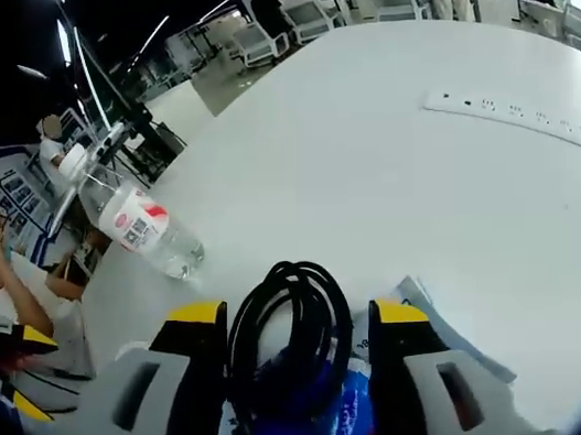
sensor-to-spot at (465, 213) distance ... 145 mm
Distance (the spot at (307, 226), the spot at (441, 99)) ... 238 mm
deeper object, the spot at (301, 140) vs the spot at (307, 226) ... The spot at (301, 140)
